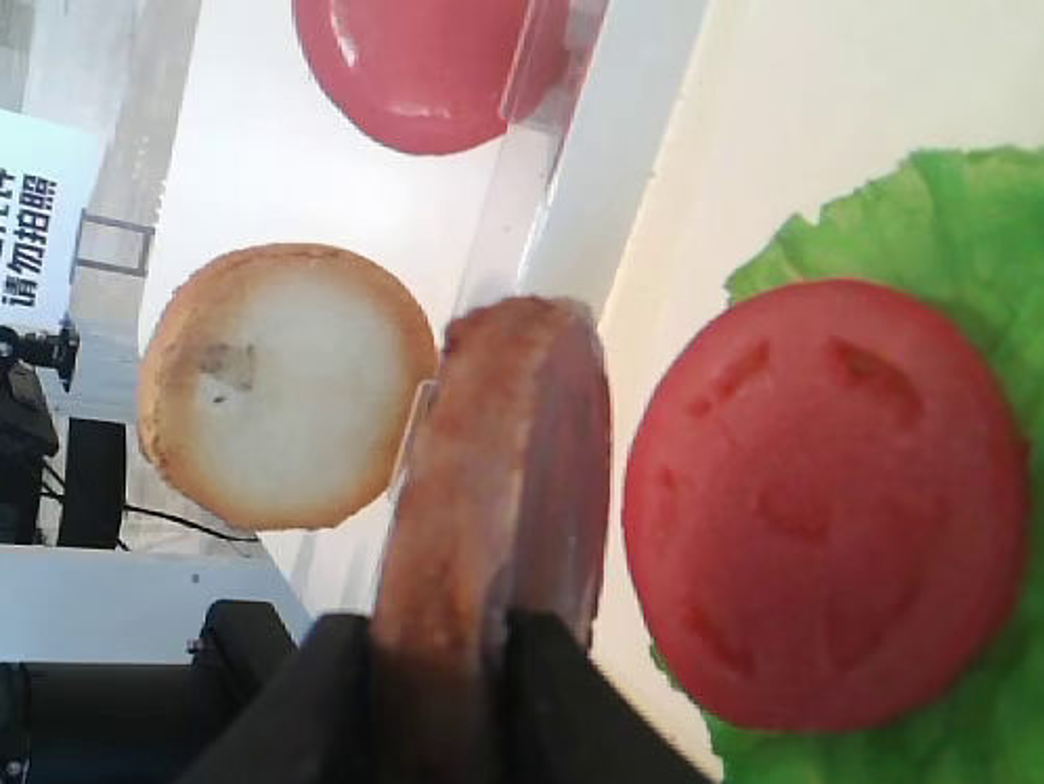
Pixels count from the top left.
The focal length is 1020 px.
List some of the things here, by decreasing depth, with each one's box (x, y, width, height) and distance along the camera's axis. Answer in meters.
white tray: [138, 0, 566, 614], 0.538 m
round bread bun: [138, 243, 300, 287], 0.313 m
red tomato slice: [293, 0, 275, 155], 0.279 m
red tomato slice: [623, 279, 406, 453], 0.177 m

